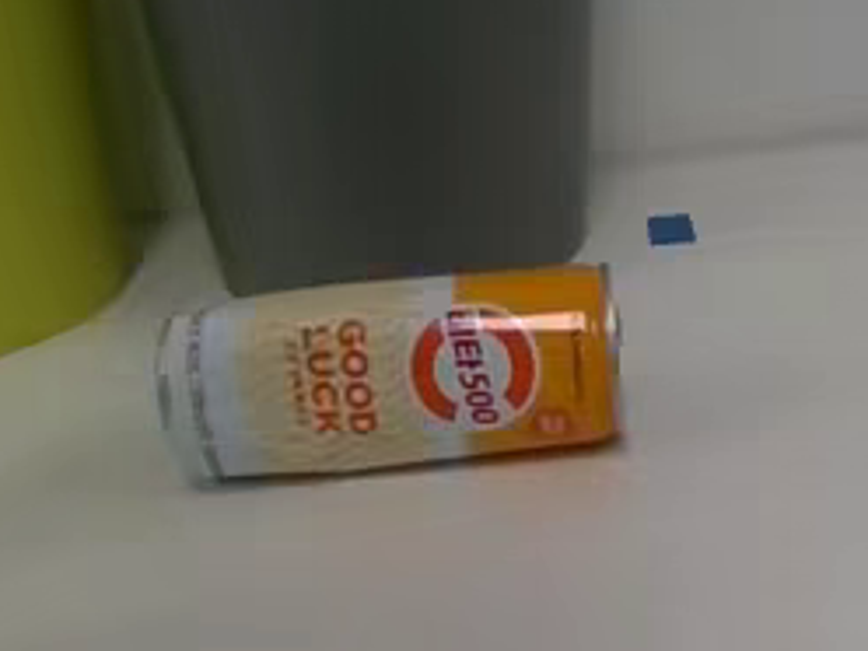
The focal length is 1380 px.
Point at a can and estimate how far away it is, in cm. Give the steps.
Location: (323, 379)
Opposite edges: (160, 393), (617, 355)
Span in the image = √((617 − 160)² + (393 − 355)²) = 459 px
Real span ≈ 13.1 cm
Depth = focal length × real span ÷ span in the image = 1380 × 13.1 ÷ 459 = 39.4 cm
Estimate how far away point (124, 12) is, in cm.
61.4
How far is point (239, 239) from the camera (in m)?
0.542
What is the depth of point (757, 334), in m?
0.478
